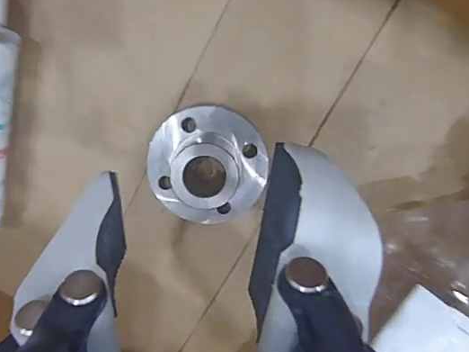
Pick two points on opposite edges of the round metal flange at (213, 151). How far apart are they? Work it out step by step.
Physical size: about 5.4 cm
Edge pixels: (181, 217), (233, 111)
Size in the image = sqrt((233 - 181)^2 + (217 - 111)^2) = 118 px
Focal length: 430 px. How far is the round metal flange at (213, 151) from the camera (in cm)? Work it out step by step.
Depth = focal length * physical size / size in the image = 430 * 5.4 / 118 = 19.7 cm
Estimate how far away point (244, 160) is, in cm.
19.1
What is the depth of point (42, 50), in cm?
19.6
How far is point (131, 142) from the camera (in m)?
0.204
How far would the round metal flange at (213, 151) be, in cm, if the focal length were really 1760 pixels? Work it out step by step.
Depth = focal length * physical size / size in the image = 1760 * 5.4 / 118 = 80.5 cm
